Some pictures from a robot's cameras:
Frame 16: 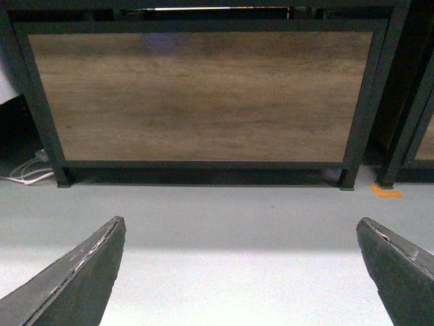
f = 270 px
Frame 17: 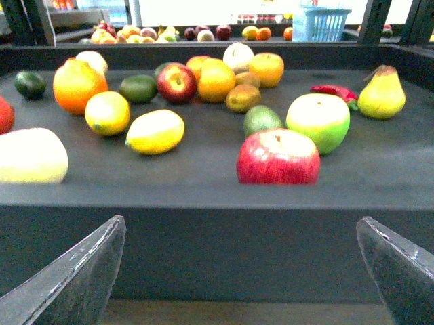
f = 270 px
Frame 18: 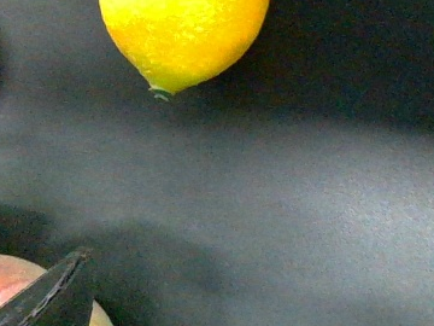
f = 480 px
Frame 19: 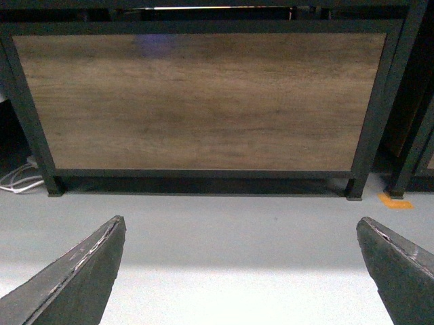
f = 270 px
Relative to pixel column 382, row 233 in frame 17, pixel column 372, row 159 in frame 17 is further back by 275 mm.
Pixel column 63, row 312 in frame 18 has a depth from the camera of 88 mm.
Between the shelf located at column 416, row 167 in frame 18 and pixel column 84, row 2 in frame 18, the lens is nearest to the shelf located at column 416, row 167 in frame 18.
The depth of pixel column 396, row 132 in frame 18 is 192 mm.
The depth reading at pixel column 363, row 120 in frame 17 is 486 mm.
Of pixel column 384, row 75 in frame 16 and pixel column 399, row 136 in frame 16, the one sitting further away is pixel column 399, row 136 in frame 16.
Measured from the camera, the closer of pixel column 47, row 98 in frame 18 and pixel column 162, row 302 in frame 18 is pixel column 162, row 302 in frame 18.
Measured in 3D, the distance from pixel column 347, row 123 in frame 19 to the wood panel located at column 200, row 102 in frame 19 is 444 mm.
